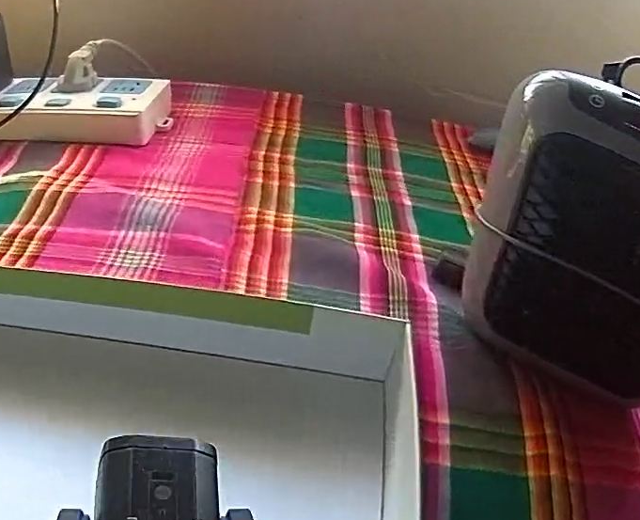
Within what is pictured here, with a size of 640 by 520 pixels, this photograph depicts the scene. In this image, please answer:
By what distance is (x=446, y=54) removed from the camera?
0.53m

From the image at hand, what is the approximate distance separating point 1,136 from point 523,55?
46.4 centimetres

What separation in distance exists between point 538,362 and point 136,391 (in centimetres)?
17.9

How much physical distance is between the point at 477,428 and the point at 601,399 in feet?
0.26

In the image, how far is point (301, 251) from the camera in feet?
1.01

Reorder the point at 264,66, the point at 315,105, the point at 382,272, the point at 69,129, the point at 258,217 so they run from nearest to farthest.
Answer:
the point at 382,272 → the point at 258,217 → the point at 69,129 → the point at 315,105 → the point at 264,66

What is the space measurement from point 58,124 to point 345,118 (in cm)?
22.4

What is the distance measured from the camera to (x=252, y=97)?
480mm

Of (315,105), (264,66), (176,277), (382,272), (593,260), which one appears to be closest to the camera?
(593,260)

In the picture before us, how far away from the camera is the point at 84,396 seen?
0.21 meters

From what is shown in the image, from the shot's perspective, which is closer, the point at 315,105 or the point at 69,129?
the point at 69,129

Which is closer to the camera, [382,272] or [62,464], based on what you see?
[62,464]

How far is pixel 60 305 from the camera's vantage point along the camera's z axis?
0.728 ft

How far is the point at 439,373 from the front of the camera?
253mm

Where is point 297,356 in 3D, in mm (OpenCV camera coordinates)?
(-9, 39, 232)

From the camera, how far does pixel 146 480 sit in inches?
4.06

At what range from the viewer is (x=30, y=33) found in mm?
531

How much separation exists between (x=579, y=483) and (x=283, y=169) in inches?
10.20

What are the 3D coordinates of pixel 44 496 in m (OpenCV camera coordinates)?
(-0.093, 0.081, 0.170)

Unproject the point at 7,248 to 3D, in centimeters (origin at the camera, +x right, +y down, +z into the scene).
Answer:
(-16.4, -1.1, 27.7)

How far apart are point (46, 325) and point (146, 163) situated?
168 millimetres

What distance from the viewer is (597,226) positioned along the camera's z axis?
21.5 centimetres

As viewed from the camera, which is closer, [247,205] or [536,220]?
[536,220]
